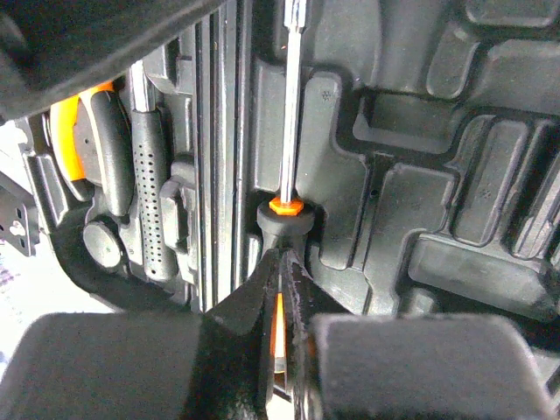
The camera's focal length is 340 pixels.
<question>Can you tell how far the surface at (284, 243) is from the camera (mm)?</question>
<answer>139 millimeters.</answer>
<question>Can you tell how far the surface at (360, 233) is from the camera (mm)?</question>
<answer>135 millimeters.</answer>
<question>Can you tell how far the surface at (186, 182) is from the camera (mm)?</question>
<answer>168 millimeters.</answer>
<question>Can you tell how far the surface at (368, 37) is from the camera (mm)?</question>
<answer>109 millimeters.</answer>
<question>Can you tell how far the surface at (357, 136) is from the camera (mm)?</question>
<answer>121 millimeters.</answer>
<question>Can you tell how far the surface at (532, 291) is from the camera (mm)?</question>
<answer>116 millimeters.</answer>
